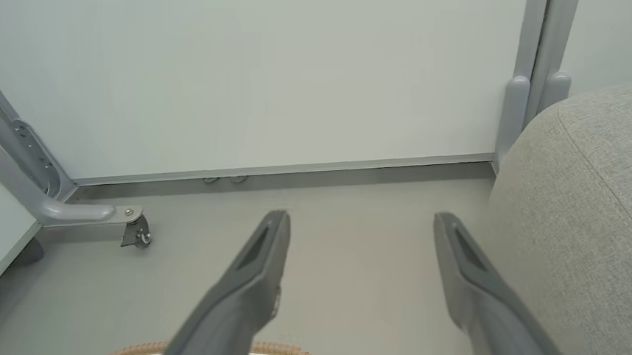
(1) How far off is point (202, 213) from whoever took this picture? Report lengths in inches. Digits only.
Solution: 32.0
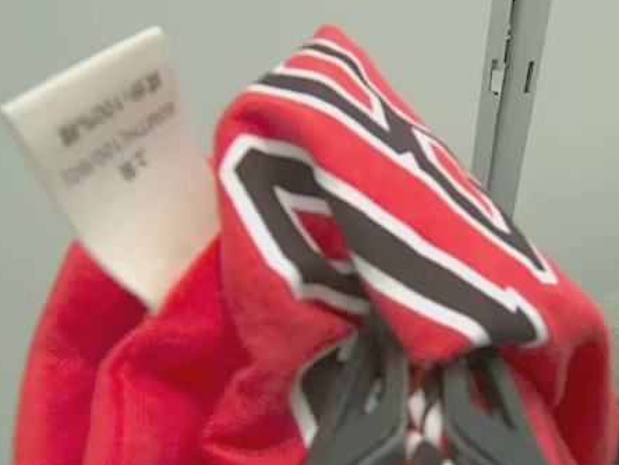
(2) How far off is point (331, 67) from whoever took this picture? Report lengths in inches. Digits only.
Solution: 4.1
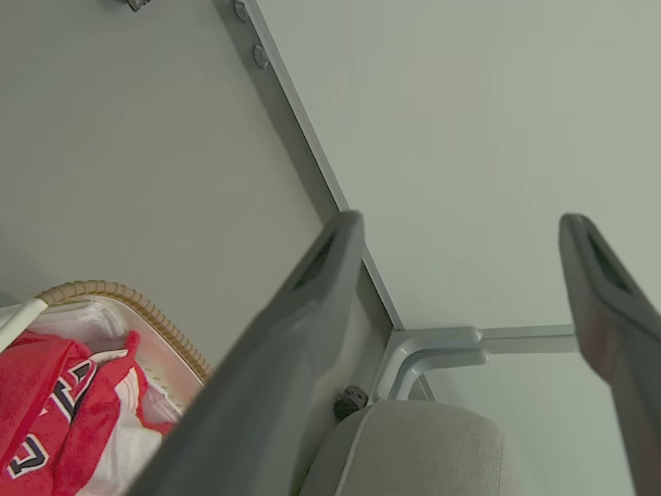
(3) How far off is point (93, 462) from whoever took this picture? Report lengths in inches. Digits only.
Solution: 15.2
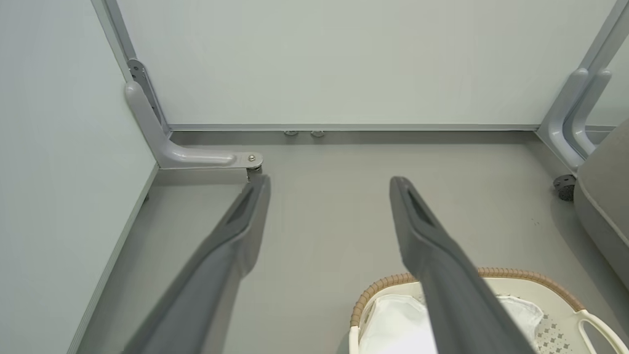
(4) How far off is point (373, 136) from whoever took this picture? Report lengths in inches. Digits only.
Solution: 32.2
